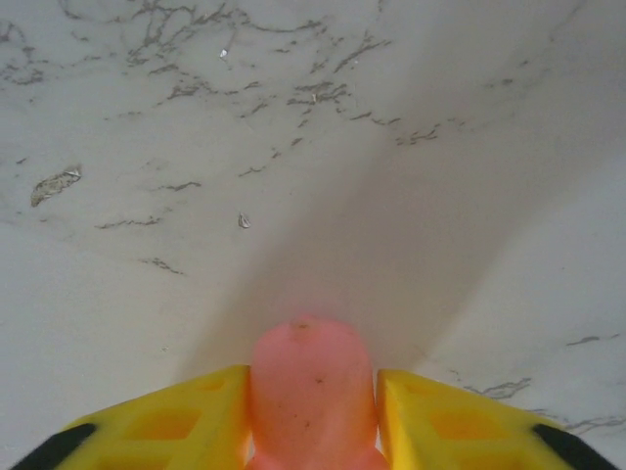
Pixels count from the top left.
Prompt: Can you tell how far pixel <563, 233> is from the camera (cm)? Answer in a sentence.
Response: Relative to the camera, pixel <563, 233> sits at a depth of 9.9 cm.

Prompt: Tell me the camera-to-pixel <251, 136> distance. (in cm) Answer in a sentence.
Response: The camera is separated from pixel <251, 136> by 9.6 cm.

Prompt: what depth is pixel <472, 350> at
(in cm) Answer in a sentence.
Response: The distance from the camera to pixel <472, 350> is 10.4 cm.

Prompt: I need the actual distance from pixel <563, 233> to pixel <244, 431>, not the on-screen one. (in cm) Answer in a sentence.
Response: Going straight from pixel <563, 233> to pixel <244, 431> covers 9.3 cm.

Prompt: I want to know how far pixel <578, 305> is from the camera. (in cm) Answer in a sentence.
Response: Pixel <578, 305> is at a depth of 10.2 cm.

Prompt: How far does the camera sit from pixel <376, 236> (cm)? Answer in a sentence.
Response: Seen from the camera, pixel <376, 236> lies at a depth of 9.9 cm.

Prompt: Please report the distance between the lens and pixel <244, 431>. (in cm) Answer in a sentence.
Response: Pixel <244, 431> sits 8.6 cm from the camera.

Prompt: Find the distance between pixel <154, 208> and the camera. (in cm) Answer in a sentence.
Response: Pixel <154, 208> appears at a camera distance of 9.8 cm.

